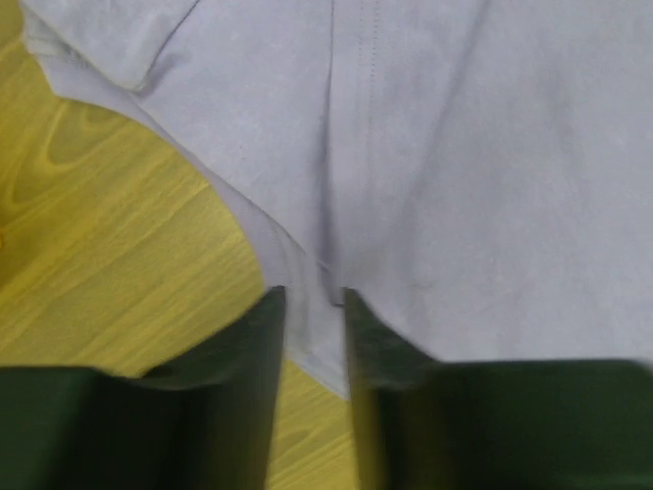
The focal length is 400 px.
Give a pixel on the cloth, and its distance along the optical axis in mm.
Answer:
[317, 307], 218 mm

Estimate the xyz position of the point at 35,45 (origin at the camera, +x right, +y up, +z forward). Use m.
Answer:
(-0.150, 0.104, 0.201)

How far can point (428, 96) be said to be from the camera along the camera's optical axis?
184 mm

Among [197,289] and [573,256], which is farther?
[197,289]

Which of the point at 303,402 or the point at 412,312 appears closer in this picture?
the point at 412,312

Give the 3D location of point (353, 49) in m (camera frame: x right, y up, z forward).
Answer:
(0.011, 0.093, 0.183)

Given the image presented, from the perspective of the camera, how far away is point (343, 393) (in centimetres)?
23.0

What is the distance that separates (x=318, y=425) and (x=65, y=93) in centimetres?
23.0

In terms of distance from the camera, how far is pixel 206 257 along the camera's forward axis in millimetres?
219

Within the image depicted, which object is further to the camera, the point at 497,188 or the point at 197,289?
the point at 197,289

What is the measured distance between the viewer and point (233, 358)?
8.1 centimetres

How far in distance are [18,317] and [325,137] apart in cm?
22.0

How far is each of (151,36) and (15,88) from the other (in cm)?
8.3

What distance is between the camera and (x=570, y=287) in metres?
0.20

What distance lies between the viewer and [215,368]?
75 millimetres

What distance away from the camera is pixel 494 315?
0.21 m

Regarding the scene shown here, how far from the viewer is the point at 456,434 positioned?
0.03m
